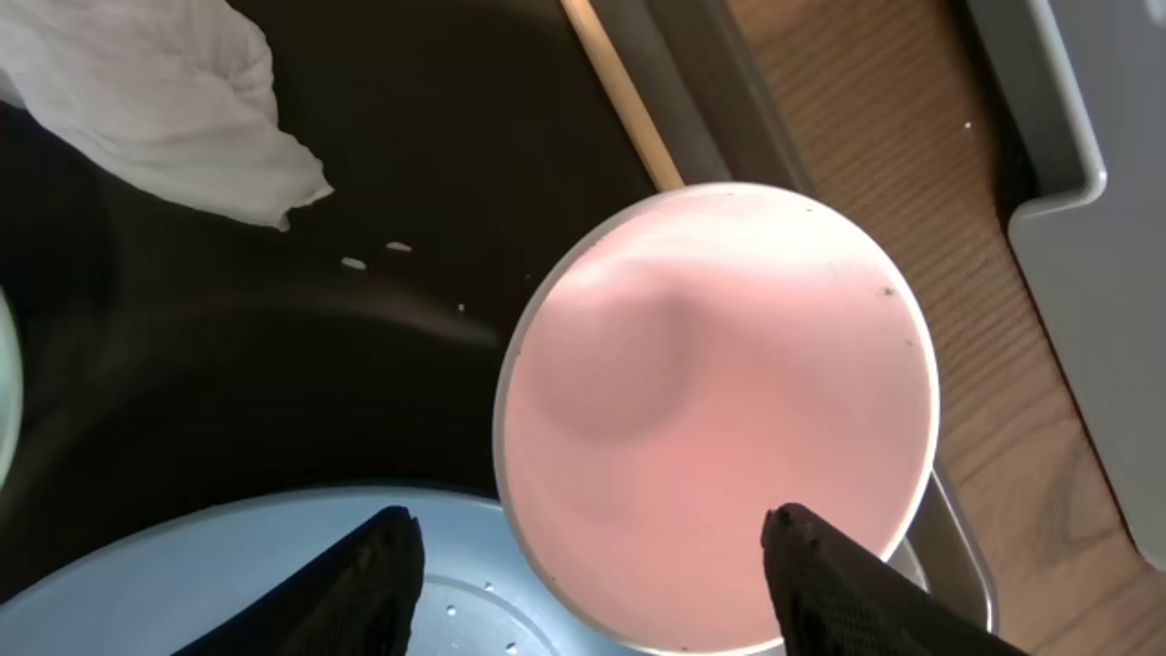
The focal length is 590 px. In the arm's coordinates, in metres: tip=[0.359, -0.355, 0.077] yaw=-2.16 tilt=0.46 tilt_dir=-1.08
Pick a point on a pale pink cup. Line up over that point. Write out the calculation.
Pale pink cup: pixel (718, 389)
Spot straight below the gripper: (577, 529)
Gap right in the image ≈ 0.048 m
Gap up in the image ≈ 0.015 m
Image right, in the arm's axes = (cos(yaw), sin(yaw)) = (cos(-2.16), sin(-2.16)) = (-0.556, -0.831)
Image up, in the arm's axes = (-sin(yaw), cos(yaw)) = (0.831, -0.556)
Move = gap right * image right + gap up * image up = 0.048 * (-0.556, -0.831) + 0.015 * (0.831, -0.556) = (-0.014, -0.048) m
New position = tip + move = (0.359, -0.355) + (-0.014, -0.048) = (0.345, -0.403) m
Length of the move = sqrt((-0.014)^2 + (-0.048)^2) = 0.050 m
Lined up before the move (within 0.02 m)? 0.050 >= 0.02, so no
